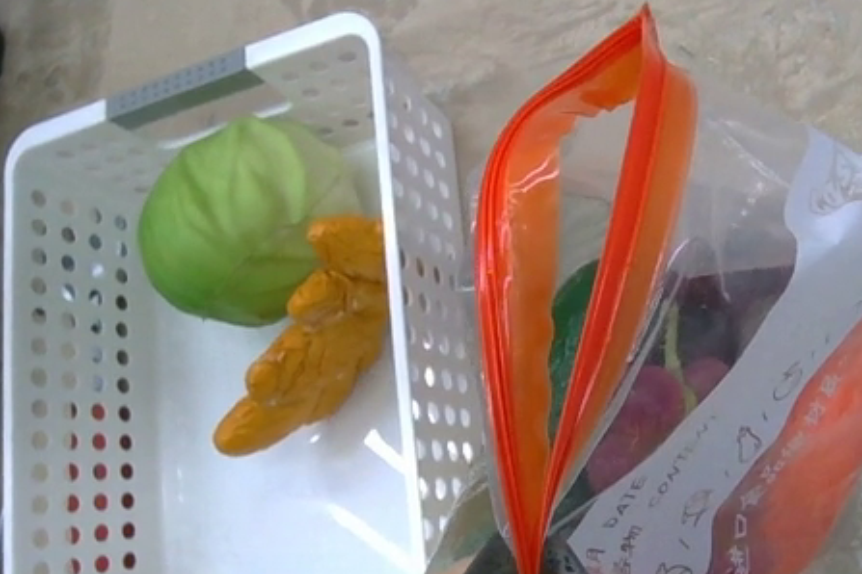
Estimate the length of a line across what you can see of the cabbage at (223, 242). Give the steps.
Real size ≈ 9.5 cm
Endpoints: (176, 307), (307, 129)
Size in the image = √((307 − 176)² + (307 − 129)²) = 221 px
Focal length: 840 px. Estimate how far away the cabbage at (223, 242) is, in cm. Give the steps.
Distance from the camera = focal length × real size ÷ size in the image = 840 × 9.5 ÷ 221 = 36.1 cm
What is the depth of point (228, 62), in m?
0.355
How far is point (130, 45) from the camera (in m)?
0.499
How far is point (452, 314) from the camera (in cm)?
36.0
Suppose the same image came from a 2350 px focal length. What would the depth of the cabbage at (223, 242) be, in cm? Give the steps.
Distance from the camera = focal length × real size ÷ size in the image = 2350 × 9.5 ÷ 221 = 101.0 cm
